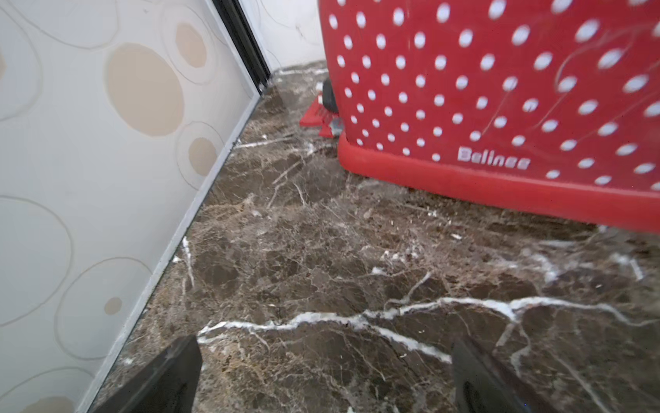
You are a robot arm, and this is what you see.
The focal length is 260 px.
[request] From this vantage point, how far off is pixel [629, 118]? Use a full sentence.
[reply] Relative to the camera, pixel [629, 118] sits at a depth of 5.2 inches.
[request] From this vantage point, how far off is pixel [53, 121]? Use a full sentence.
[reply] Relative to the camera, pixel [53, 121] sits at a depth of 9.7 inches.
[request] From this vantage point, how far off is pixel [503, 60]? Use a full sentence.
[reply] Relative to the camera, pixel [503, 60] sits at a depth of 5.4 inches.
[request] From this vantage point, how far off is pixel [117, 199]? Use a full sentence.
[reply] Relative to the camera, pixel [117, 199] sits at a depth of 11.9 inches.
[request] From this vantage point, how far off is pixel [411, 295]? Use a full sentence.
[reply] Relative to the camera, pixel [411, 295] sits at a depth of 7.9 inches.
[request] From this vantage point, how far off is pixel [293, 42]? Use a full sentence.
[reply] Relative to the camera, pixel [293, 42] sits at a depth of 18.8 inches.
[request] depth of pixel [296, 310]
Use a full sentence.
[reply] Measured from the camera, pixel [296, 310] is 8.6 inches away.
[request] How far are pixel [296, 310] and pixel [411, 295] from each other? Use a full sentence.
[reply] As the crow flies, pixel [296, 310] to pixel [411, 295] is 3.7 inches.
